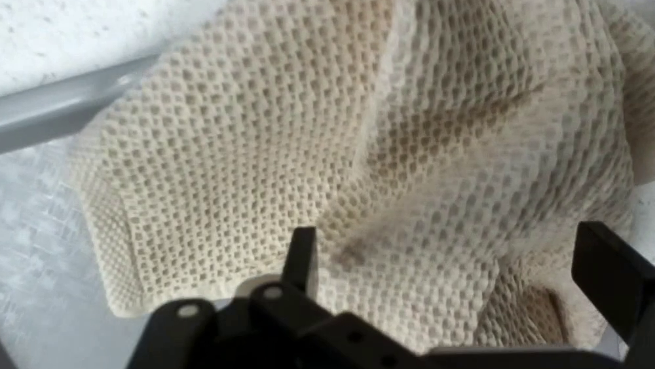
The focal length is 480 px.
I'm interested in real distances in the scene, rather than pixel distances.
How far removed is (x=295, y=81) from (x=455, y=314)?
0.096m

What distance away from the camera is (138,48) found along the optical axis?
195mm

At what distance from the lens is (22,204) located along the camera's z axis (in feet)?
0.699

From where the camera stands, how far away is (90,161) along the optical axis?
17.0cm

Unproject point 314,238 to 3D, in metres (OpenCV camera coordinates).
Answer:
(-0.004, 0.017, 0.147)

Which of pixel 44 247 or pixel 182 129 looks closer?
pixel 182 129

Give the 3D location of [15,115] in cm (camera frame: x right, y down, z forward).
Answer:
(-12.1, -2.7, 19.3)

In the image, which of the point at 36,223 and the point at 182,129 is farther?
the point at 36,223

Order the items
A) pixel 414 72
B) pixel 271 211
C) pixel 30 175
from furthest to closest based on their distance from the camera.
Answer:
1. pixel 30 175
2. pixel 271 211
3. pixel 414 72

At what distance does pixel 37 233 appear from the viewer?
0.218 m

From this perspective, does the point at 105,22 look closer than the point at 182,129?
No

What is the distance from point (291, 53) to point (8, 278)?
0.173 metres

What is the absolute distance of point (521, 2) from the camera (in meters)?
0.145

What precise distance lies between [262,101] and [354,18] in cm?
4.0

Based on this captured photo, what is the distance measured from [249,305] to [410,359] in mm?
45

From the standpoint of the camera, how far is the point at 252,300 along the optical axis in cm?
11.0

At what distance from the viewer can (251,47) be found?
0.151 m

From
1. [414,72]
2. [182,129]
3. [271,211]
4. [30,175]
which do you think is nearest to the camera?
[414,72]

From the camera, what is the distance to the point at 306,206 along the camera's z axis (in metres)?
0.181

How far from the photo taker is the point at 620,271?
0.408 ft

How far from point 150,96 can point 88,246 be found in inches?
3.78

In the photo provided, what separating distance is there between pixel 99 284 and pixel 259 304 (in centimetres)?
14.9

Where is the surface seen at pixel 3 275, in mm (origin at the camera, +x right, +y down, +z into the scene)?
(-146, 41, 225)
